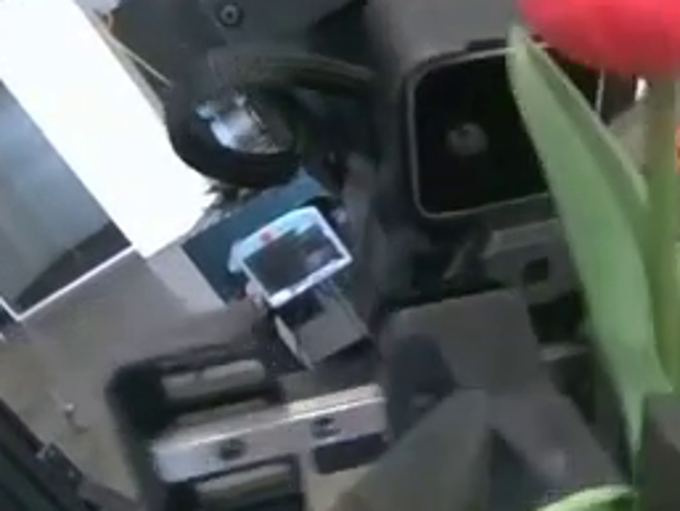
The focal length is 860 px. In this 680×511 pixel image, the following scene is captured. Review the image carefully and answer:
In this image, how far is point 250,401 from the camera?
194 mm

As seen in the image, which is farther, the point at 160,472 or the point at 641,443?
the point at 160,472

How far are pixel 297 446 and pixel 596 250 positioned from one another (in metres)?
0.100

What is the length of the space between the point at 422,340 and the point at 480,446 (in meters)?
0.079

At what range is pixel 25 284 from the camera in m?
4.886

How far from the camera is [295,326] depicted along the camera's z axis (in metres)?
2.817

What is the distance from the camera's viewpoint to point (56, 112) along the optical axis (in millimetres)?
4631

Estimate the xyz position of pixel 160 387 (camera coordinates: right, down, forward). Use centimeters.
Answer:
(-3.7, 2.8, 19.0)

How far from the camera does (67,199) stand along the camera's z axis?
15.671 ft

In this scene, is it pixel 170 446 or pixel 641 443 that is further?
pixel 170 446

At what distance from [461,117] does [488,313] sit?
4.1 cm

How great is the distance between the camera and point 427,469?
7.9 cm

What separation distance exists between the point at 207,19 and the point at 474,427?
0.526 ft

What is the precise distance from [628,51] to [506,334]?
0.079m

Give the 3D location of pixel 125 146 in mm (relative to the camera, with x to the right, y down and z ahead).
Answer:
(-1071, -555, 4667)

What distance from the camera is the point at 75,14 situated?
449.1 cm

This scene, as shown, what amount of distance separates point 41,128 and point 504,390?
4789 millimetres

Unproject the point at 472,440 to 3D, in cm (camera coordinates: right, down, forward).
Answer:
(1.4, 1.9, 8.7)

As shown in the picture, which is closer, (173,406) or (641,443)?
(641,443)

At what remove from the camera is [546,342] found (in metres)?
0.183

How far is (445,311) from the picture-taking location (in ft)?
0.550
